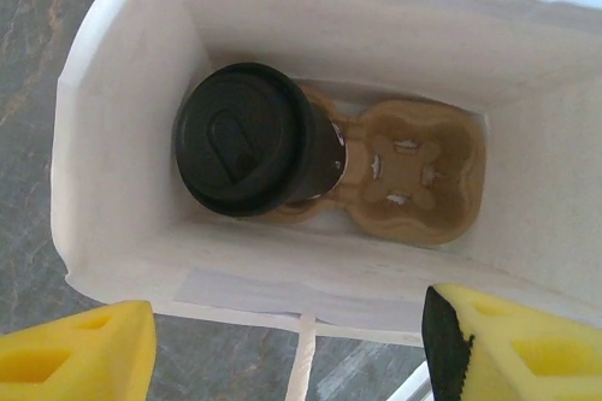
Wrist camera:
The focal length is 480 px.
What's the round black plastic lid at pixel <246, 123>'s width?
A. 5 cm B. 3 cm C. 13 cm D. 8 cm
Answer: D. 8 cm
Is it the round black plastic lid at pixel <246, 123> or the white paper bag at pixel <550, 48> that's farther from the camera?
A. the white paper bag B. the round black plastic lid
Answer: B. the round black plastic lid
